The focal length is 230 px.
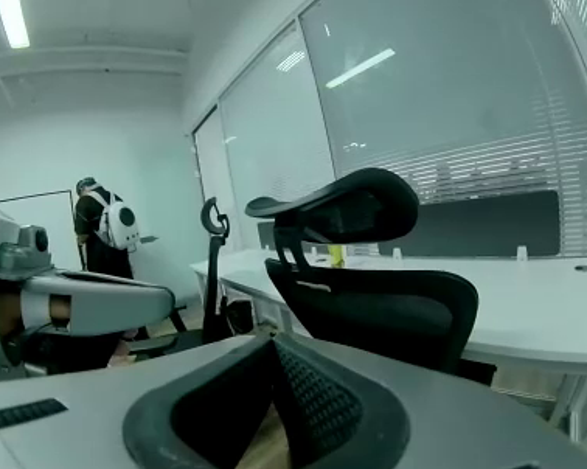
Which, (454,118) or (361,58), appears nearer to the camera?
(454,118)

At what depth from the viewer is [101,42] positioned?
5.920ft

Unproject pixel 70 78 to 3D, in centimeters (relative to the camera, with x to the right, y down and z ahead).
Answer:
(-290.1, -202.8, 190.2)

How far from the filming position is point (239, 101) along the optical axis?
1924mm

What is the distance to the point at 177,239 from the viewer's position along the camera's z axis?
113.27 inches

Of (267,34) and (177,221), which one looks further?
(177,221)

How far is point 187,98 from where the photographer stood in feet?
8.976

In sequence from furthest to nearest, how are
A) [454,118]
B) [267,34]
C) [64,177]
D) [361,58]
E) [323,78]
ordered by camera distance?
[64,177], [267,34], [323,78], [361,58], [454,118]

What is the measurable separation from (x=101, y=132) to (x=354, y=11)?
10.077 feet

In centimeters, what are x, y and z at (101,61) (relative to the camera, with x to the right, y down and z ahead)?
(-246.2, -223.8, 199.7)

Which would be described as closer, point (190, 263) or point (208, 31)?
point (208, 31)

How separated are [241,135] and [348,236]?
1.915 meters

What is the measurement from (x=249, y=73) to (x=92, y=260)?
211.1 cm

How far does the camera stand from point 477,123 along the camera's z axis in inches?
30.19

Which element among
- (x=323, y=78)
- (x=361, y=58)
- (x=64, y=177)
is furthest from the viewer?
(x=64, y=177)

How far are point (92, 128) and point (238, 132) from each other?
6.742 feet

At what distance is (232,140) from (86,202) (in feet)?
4.824

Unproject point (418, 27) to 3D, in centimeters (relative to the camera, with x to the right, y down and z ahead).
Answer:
(60.3, -93.6, 79.2)

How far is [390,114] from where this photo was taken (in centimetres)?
103.2

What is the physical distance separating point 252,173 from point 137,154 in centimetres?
182.2

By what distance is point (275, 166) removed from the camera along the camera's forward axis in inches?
68.99

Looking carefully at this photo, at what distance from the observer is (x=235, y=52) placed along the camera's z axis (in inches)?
70.87

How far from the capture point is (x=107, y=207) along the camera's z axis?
1.621m
